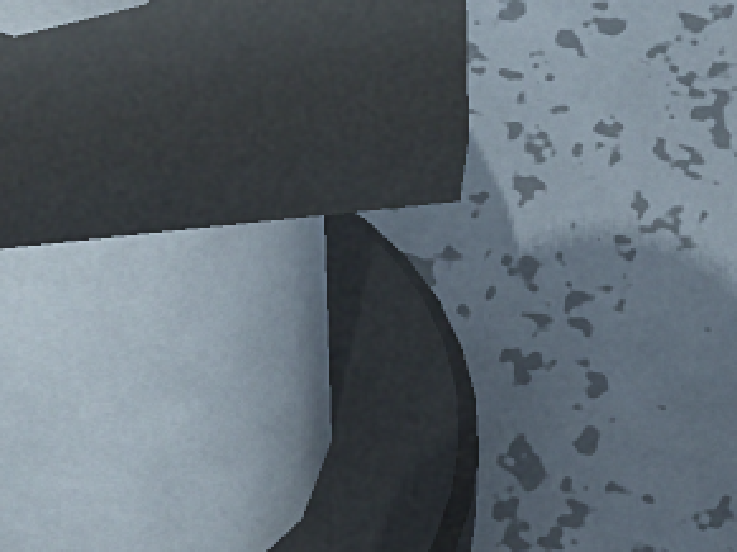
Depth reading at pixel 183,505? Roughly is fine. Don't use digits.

Twenty-two inches

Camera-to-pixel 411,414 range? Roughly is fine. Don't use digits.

Twenty-four inches

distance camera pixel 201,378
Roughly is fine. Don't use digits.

Twenty inches

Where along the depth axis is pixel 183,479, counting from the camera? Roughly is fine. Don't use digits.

Twenty-one inches

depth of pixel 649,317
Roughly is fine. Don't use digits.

Twenty-six inches

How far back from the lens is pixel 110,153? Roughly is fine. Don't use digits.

Seventeen inches

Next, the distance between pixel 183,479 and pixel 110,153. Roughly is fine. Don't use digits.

Five inches

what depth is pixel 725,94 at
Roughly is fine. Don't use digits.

Twenty-seven inches

